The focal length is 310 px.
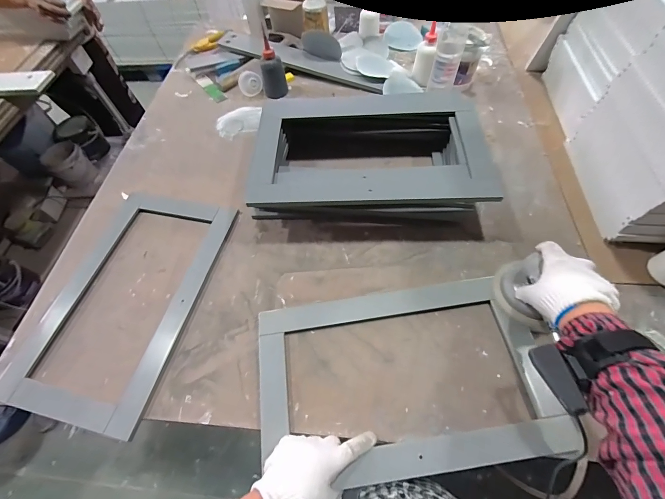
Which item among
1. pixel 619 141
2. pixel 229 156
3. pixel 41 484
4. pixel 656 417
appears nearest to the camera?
pixel 656 417

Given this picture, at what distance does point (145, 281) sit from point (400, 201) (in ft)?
1.540

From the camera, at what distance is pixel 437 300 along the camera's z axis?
51.0 centimetres

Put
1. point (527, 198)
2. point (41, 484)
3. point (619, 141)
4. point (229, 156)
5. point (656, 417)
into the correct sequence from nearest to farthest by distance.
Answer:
point (656, 417)
point (619, 141)
point (527, 198)
point (229, 156)
point (41, 484)

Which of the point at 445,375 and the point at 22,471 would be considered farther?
the point at 22,471

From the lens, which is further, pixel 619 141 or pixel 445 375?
pixel 619 141

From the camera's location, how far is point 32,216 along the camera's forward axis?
109.9 centimetres

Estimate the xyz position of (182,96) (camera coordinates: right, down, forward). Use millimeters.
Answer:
(-386, -391, 803)

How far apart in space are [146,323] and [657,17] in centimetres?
90.7

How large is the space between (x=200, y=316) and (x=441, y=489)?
0.441 metres

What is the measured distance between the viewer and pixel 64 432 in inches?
40.09

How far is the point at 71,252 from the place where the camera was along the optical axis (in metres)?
0.579

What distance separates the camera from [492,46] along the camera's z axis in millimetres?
848

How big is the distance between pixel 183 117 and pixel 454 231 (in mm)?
684

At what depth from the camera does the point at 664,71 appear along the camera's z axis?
433mm

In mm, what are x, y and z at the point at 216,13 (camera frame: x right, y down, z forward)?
(-587, -1188, 1578)

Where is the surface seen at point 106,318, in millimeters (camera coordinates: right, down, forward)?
(-384, 117, 532)

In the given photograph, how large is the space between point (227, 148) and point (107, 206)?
273 millimetres

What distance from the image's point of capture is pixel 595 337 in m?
0.305

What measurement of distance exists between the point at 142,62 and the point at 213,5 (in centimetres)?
55.2

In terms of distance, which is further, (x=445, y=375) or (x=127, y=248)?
(x=127, y=248)

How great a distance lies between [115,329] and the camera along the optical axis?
521mm

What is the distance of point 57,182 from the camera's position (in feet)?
3.889
